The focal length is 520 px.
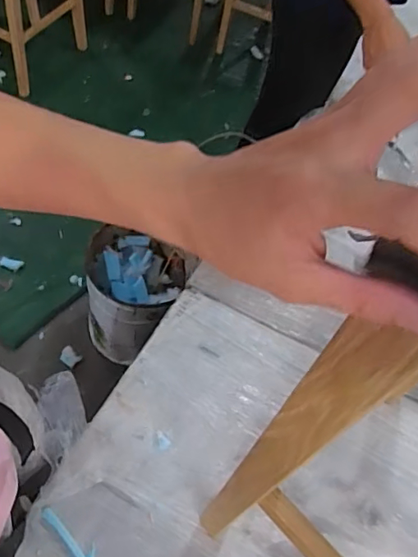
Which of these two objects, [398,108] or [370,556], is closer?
[398,108]

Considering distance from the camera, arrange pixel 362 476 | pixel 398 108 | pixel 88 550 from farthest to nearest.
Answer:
pixel 362 476
pixel 88 550
pixel 398 108

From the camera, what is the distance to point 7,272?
1.596 metres

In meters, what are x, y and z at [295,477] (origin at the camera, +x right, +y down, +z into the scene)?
(0.119, 0.292, 0.785)

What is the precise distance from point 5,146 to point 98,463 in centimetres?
56.8

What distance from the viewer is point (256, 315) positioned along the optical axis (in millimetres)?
943

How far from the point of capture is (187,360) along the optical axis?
0.865 meters

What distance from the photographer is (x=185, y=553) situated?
697mm

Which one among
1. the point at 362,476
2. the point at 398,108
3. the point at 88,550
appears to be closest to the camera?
the point at 398,108

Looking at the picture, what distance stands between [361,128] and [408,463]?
2.417 feet

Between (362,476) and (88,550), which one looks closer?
(88,550)

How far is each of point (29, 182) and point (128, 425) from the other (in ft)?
1.850

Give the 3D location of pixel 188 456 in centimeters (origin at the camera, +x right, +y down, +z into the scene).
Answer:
(-3.5, 26.3, 77.0)

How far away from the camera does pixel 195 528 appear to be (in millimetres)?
716

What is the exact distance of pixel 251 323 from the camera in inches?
36.72

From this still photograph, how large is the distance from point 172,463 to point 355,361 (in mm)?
517

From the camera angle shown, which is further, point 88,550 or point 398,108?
point 88,550

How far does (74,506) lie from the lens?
2.301 ft

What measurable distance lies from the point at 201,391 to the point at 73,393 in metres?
0.206

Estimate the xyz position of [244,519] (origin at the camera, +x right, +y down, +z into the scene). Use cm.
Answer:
(4.3, 33.4, 73.1)

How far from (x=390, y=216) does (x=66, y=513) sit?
0.661 metres

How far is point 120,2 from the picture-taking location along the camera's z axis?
8.564 ft

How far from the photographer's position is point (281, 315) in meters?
0.941
